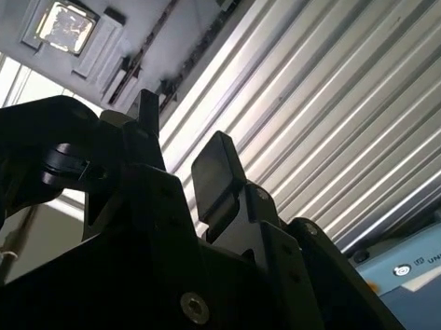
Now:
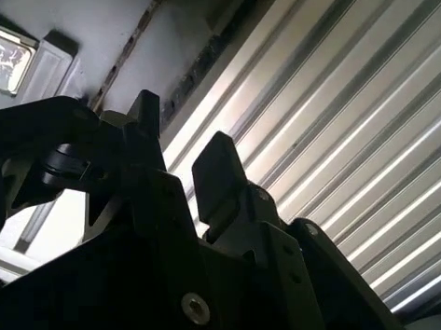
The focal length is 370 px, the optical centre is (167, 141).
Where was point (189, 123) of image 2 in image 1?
[202, 78]
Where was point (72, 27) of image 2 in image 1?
[122, 5]
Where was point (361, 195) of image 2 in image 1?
[331, 137]
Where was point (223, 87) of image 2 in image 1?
[227, 50]
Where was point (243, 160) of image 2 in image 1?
[242, 108]
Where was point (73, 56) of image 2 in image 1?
[122, 26]
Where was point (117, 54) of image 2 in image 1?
[154, 25]
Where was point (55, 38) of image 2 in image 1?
[111, 12]
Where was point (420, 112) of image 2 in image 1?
[372, 71]
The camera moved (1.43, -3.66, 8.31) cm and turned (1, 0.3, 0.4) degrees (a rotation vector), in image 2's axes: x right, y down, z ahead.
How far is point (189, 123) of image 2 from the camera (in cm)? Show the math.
Match in image 1: (202, 78)
Lens distortion: small
Corrected for the turn = (202, 78) rotated by (-1, -0.3, -0.4) degrees = (200, 84)
Shift in y = 84 - 123 = -39 px
Pixels from centre = 84 - 141 = -57 px
Depth = (focal length · move down - pixels from centre · move ahead) / shift = (370 · (-3.66) - (-57) · 8.31) / (-39) = (-1354.2 - (-473.67)) / (-39) = -880.53 / (-39) = 22.6 cm
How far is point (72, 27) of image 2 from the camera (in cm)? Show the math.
Match in image 1: (122, 5)
Lens distortion: small
Corrected for the turn = (122, 5) rotated by (-1, -0.3, -0.4) degrees = (119, 13)
Shift in x = 119 - 72 = 47 px
Pixels from centre = 119 - 167 = -48 px
Depth = (focal length · move right - pixels from centre · move ahead) / shift = (370 · 1.43 - (-48) · 8.31) / 47 = (529.1 - (-398.88)) / 47 = 927.98 / 47 = 19.7 cm
